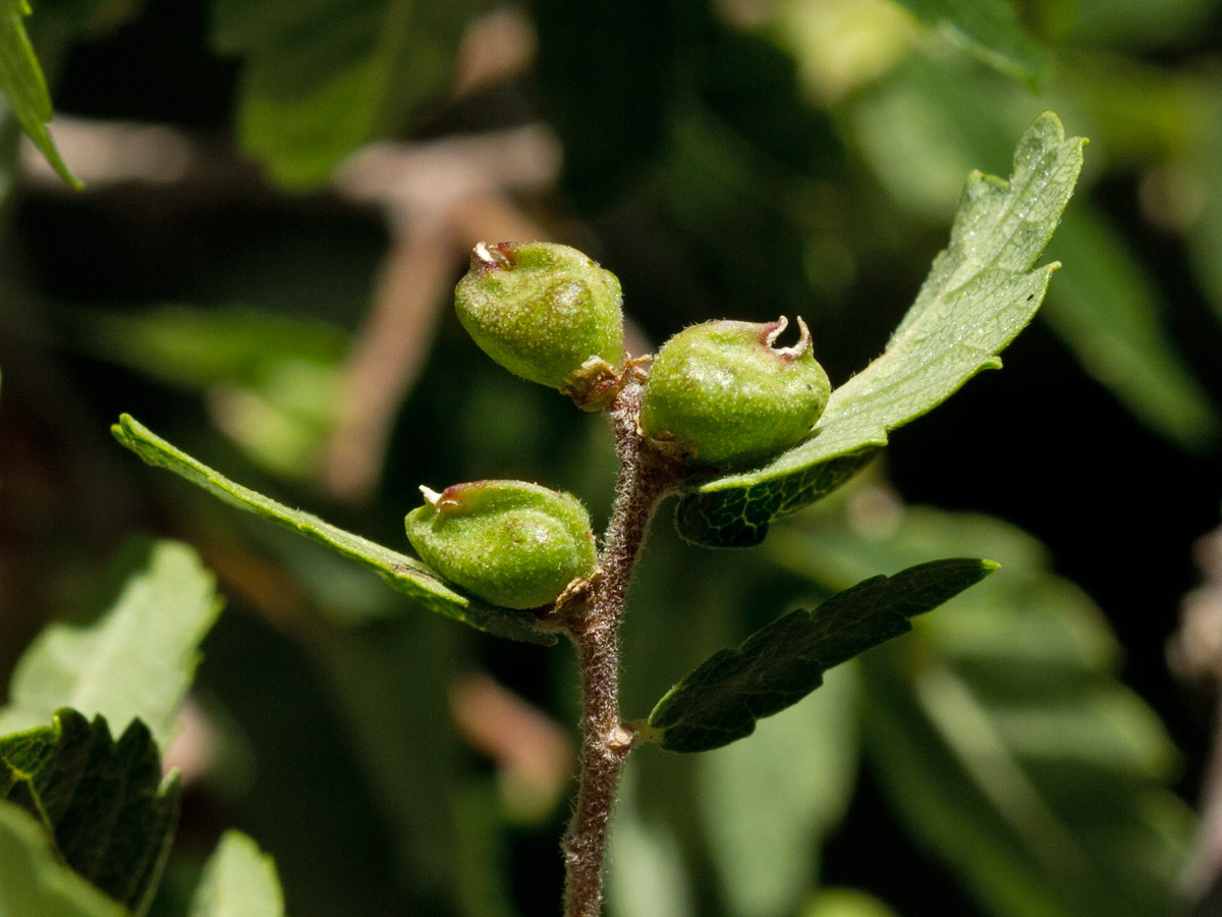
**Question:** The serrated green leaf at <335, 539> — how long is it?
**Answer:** 13 millimetres

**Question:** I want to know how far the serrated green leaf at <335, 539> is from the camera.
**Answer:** 52 millimetres

